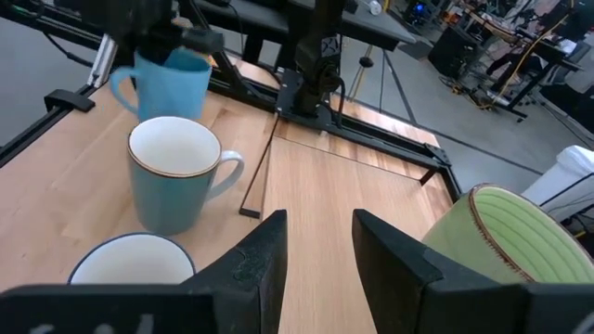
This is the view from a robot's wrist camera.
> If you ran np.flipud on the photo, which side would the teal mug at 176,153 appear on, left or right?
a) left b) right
a
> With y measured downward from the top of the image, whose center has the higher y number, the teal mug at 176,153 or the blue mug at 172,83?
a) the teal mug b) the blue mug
a
